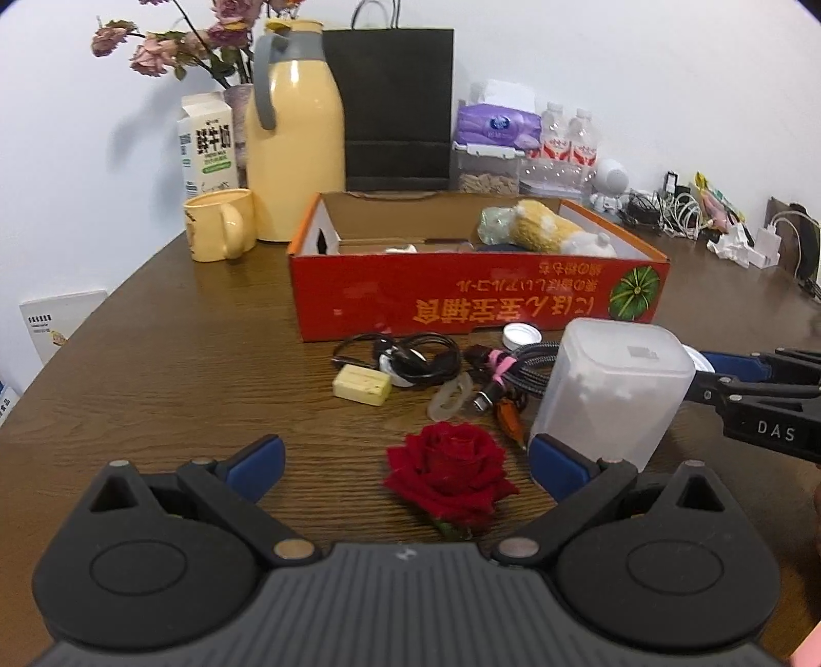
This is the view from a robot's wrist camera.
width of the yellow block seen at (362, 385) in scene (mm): 23
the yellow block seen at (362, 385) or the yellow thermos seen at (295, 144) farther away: yellow thermos
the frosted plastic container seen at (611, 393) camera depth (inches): 5.4
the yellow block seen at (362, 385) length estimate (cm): 3.6
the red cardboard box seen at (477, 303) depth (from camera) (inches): 11.1
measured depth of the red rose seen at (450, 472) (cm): 15.1
